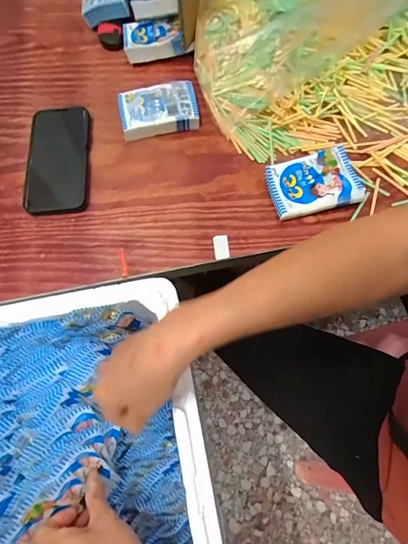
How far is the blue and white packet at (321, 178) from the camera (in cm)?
45.6
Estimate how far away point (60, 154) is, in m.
0.486
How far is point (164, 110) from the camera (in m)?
0.493
